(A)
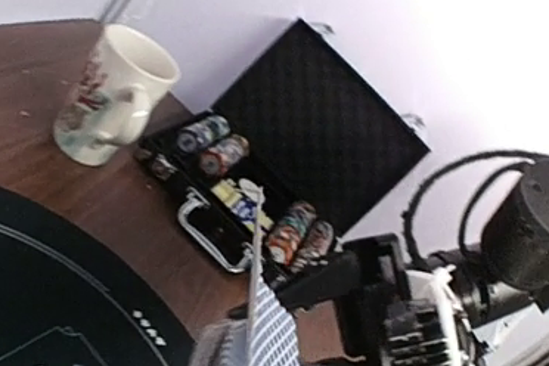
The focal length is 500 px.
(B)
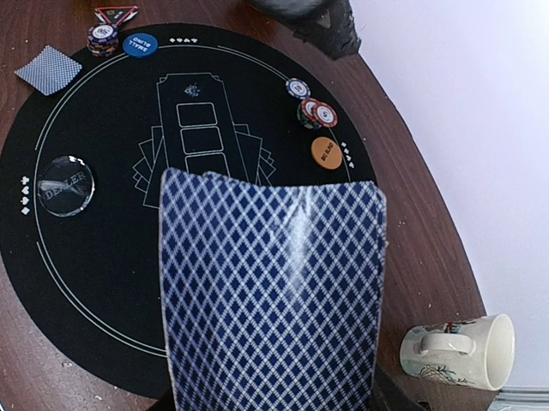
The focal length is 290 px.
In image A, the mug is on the left.
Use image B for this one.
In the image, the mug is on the right.
